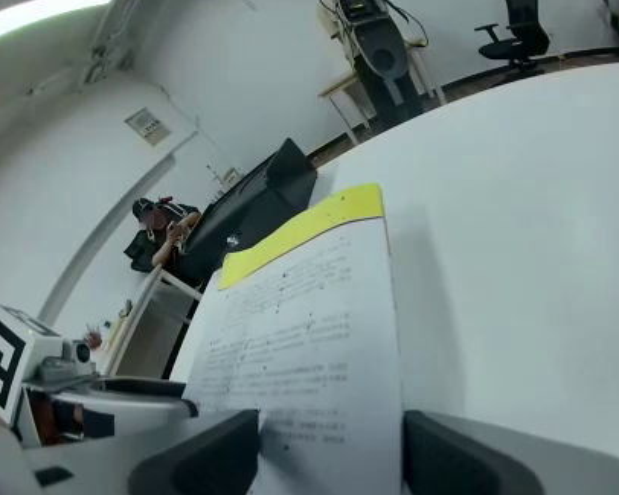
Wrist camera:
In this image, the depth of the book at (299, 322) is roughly 12.8 cm.
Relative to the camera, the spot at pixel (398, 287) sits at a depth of 15.5 cm.
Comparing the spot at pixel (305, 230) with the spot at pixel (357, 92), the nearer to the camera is the spot at pixel (305, 230).
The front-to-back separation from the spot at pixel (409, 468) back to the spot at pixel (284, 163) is 28.1 cm.
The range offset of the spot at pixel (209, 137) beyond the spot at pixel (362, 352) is 341.1 cm.
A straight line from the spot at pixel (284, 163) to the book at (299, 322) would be 26.8 cm long.
